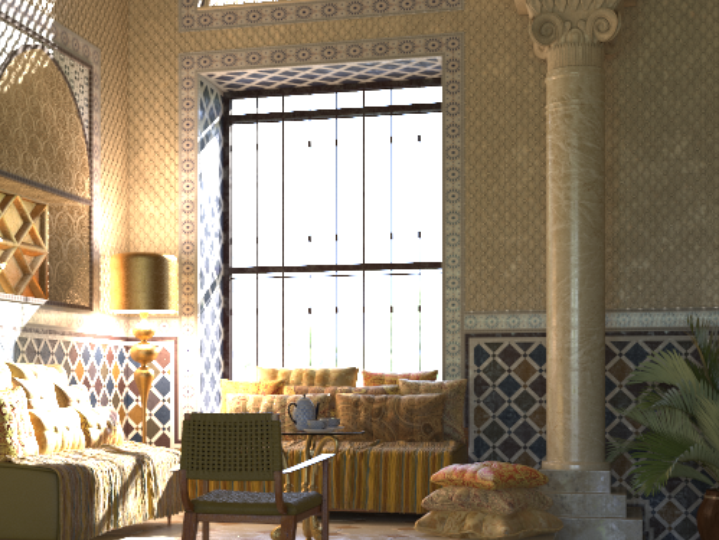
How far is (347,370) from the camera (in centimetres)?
1398

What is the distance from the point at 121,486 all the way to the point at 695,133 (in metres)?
6.97

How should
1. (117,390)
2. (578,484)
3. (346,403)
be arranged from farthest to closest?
(117,390) > (346,403) > (578,484)

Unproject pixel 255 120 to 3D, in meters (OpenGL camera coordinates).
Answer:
(-1.27, 1.81, -15.67)

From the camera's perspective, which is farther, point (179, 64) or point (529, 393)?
point (179, 64)

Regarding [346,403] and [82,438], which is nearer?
[82,438]

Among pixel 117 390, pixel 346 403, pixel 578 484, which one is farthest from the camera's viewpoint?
pixel 117 390

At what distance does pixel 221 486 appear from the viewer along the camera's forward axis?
1295 centimetres

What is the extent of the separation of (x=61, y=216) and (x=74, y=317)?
1.09 meters

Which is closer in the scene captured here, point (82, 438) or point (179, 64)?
point (82, 438)

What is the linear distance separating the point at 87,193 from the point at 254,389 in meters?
2.78

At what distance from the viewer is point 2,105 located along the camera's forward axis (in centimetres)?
1188

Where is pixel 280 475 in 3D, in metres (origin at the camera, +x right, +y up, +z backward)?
(-0.48, -1.25, -7.64)

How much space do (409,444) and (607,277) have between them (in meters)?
2.77

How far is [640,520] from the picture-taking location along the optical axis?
12141 mm

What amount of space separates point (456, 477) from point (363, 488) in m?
1.39

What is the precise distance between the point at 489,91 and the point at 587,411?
146 inches

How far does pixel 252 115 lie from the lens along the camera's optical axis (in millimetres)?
15664

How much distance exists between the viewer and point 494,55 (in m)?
14.1

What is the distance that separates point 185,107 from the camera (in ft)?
48.7

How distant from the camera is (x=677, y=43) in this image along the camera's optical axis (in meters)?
13.8

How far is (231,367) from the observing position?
15492mm

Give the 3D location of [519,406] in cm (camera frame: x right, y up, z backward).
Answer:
(171, -147, -1375)
